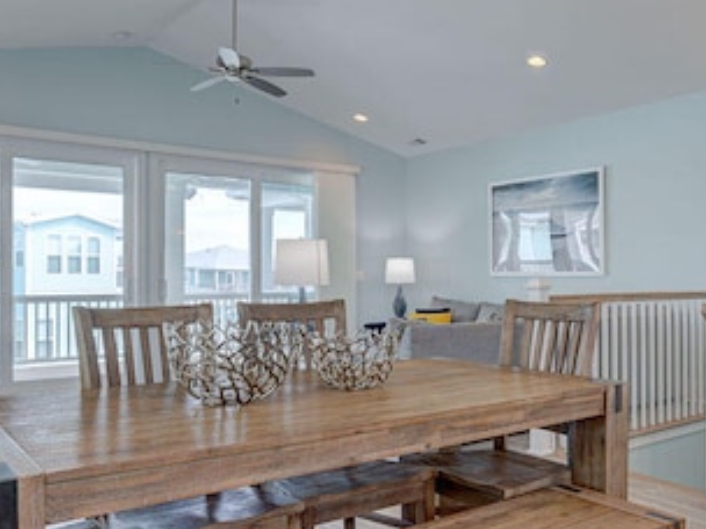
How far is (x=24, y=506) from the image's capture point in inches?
49.1

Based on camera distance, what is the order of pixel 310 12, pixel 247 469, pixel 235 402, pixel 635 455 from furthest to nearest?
pixel 310 12
pixel 635 455
pixel 235 402
pixel 247 469

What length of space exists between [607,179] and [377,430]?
5.01 metres

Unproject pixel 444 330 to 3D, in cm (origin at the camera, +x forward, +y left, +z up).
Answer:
(447, -59, -42)

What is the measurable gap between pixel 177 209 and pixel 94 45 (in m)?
1.61

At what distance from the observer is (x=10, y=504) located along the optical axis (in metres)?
1.23

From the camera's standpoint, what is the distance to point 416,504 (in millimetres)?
2372

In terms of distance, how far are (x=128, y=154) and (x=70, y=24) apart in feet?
4.56

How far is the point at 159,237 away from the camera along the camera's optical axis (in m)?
6.94

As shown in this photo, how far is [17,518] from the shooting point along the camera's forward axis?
124 centimetres

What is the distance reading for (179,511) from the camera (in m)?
2.04

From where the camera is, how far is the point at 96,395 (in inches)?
83.6

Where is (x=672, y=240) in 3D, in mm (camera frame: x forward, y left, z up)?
(5540, -2589, 196)

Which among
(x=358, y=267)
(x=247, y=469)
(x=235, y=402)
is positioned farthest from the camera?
(x=358, y=267)

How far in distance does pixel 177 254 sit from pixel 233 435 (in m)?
5.70

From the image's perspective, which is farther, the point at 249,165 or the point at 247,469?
the point at 249,165

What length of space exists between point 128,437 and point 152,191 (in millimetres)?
5607

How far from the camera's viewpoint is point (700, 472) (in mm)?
4637

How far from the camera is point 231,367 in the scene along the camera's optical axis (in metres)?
1.91

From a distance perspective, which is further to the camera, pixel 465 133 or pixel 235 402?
pixel 465 133

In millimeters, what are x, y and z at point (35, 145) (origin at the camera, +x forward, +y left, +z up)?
(6386, 2689, 1018)

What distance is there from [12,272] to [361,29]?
3.56m

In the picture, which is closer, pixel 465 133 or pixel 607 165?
pixel 607 165
